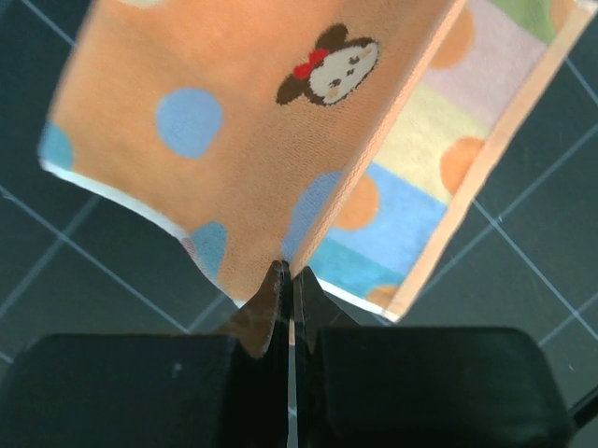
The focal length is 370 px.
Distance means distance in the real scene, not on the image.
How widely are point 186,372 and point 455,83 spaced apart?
0.252 meters

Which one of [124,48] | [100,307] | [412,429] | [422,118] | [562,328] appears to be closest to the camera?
[412,429]

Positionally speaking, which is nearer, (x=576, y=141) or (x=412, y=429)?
(x=412, y=429)

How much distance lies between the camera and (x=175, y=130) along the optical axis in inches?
8.45

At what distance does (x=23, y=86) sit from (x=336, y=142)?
0.203m

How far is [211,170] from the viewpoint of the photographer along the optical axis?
20.9 centimetres

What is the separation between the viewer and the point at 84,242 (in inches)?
9.79

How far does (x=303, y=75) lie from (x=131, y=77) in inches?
4.03

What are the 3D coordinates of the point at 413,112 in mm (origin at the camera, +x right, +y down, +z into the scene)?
(73, -73, 234)

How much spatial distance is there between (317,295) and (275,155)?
92 millimetres

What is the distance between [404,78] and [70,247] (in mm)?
236

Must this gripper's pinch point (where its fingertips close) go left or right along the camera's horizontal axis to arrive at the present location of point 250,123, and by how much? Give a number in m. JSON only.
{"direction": "left", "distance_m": 0.023}

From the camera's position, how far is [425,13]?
14.4cm

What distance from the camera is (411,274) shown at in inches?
10.30

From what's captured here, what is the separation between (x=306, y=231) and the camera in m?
0.142

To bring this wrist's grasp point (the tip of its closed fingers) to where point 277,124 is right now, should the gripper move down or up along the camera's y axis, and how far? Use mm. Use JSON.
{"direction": "up", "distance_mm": 69}

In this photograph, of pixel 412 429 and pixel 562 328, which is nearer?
pixel 412 429

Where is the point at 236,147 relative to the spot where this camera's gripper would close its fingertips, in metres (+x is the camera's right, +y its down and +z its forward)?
(-0.031, -0.061, 0.051)

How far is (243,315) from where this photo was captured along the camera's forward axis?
91 mm

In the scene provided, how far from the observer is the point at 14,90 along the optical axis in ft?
0.730

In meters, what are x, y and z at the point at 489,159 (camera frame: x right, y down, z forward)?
(0.129, -0.046, 0.248)

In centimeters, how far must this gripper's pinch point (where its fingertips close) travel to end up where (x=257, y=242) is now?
2.7

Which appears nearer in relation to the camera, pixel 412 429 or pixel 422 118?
pixel 412 429

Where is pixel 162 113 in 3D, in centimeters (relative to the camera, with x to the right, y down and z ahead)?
(-8.0, -6.6, 21.3)

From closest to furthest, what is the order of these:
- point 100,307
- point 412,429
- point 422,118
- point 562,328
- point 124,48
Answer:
point 412,429 → point 124,48 → point 422,118 → point 100,307 → point 562,328

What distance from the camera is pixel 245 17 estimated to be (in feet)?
0.647

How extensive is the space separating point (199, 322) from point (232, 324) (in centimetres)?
19.7
